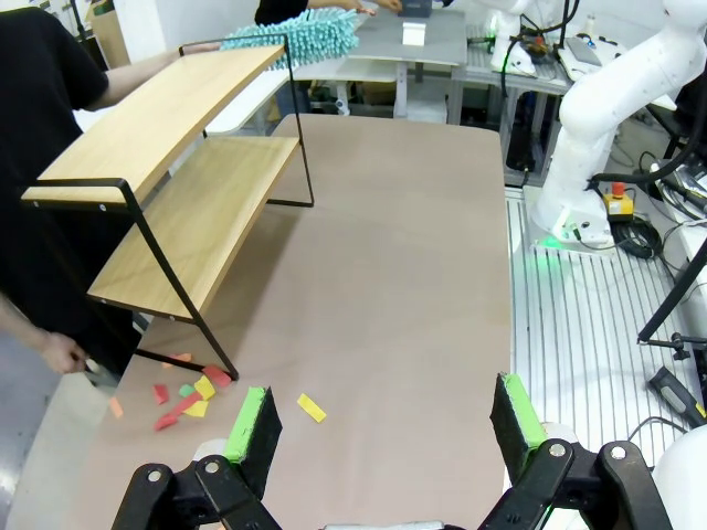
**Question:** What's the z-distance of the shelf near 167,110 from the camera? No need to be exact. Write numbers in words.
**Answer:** Forty-two centimetres.

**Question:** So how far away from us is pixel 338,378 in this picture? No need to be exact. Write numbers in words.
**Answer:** Fifty-six centimetres.

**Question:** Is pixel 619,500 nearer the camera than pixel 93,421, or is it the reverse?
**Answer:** Pixel 619,500.

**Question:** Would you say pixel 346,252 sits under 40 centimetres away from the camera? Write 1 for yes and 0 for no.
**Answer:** 0

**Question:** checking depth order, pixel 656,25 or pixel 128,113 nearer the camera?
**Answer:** Pixel 128,113.

